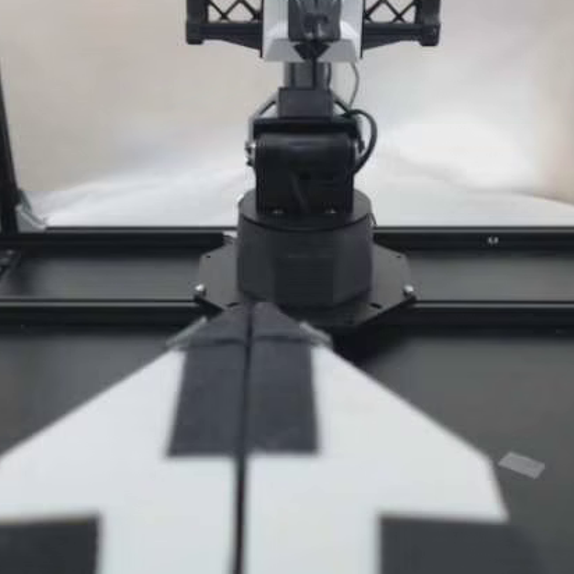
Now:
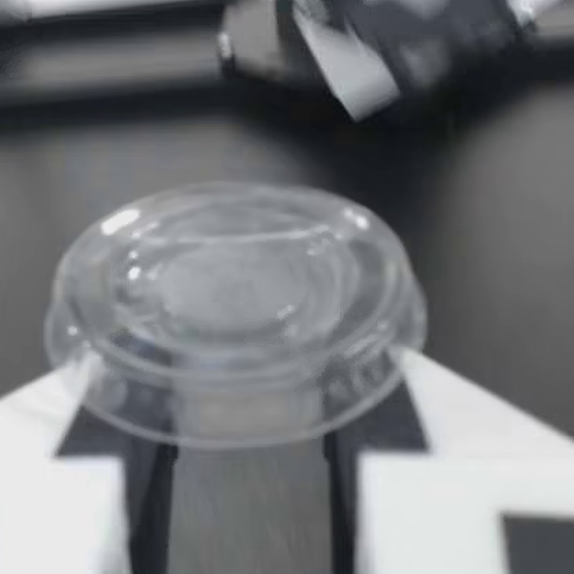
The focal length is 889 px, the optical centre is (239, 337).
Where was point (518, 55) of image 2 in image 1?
[404, 317]
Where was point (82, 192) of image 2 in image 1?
[97, 396]
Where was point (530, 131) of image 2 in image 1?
[406, 376]
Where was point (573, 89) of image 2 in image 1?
[439, 345]
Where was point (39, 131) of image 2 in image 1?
[61, 339]
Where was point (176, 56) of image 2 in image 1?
[162, 282]
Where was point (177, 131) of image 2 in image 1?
[164, 350]
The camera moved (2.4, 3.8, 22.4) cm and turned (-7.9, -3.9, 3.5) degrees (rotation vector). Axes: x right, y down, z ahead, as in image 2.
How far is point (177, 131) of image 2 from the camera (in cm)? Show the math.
Match in image 1: (164, 350)
Lens distortion: small
Without the rotation = (164, 350) rotated by (7.9, 3.9, -3.5) degrees = (222, 230)
Parallax in y = 230 − 131 = 99 px
Pixels from centre = 230 − 337 = -107 px
Depth = (focal length × move down − pixels from centre × move ahead) ÷ parallax = (889 × 3.8 − (-107) × 22.4) ÷ 99 = (3378.2 − (-2396.8)) ÷ 99 = 5775 ÷ 99 = 58.3 cm
